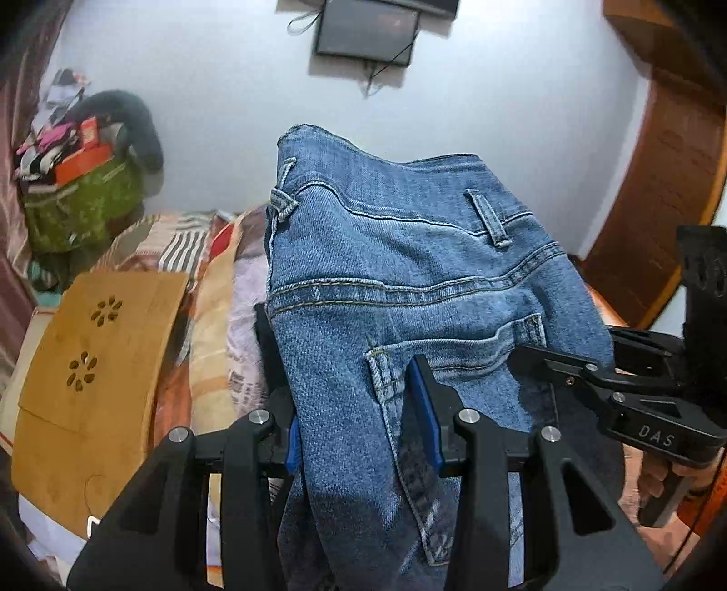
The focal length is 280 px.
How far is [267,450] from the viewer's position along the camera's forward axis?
0.069 metres

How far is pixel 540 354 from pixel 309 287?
11.8 cm

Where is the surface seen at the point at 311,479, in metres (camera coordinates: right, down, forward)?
(-0.018, 0.064, 0.079)

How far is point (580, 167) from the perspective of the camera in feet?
4.488

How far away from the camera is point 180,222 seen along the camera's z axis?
2.044ft

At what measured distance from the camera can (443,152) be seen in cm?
125.2

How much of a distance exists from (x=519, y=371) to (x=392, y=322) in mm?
80

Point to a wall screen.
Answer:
(363, 32)

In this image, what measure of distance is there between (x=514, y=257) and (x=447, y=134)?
1.324m

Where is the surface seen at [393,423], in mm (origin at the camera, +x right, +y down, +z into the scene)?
(11, 51, 99)

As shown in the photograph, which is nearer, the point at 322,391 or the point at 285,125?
the point at 322,391

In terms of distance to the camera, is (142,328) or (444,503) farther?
(142,328)

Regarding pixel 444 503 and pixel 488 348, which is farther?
pixel 488 348

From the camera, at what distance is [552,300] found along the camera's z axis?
5.24 inches

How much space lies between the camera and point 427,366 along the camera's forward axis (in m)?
0.107

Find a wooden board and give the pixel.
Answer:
(90, 354)

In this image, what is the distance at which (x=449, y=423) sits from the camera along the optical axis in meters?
0.078

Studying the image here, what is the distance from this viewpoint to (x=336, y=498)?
78 mm

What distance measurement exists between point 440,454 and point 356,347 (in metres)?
0.052
